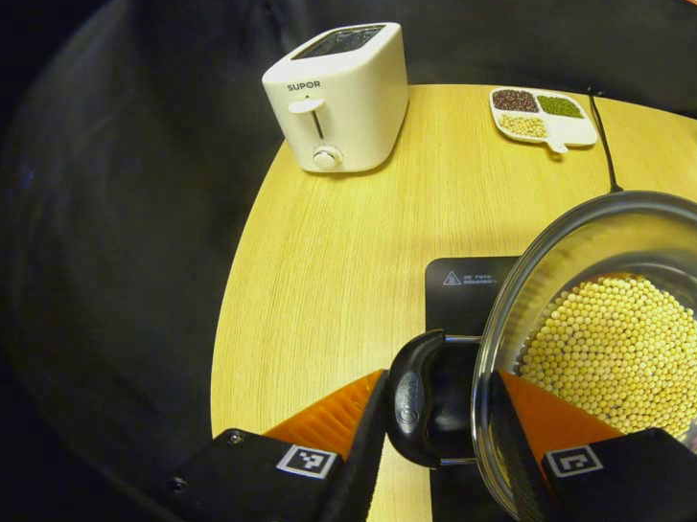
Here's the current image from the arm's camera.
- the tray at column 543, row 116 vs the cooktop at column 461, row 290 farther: tray
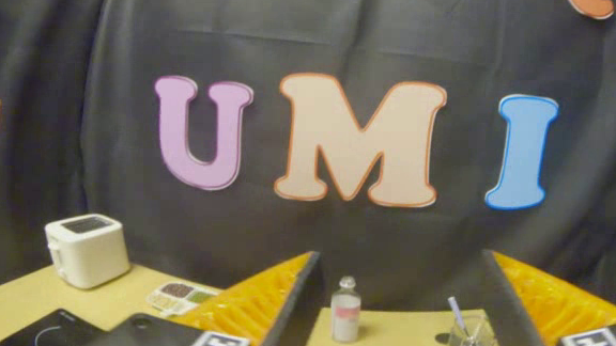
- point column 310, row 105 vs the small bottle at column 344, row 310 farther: point column 310, row 105
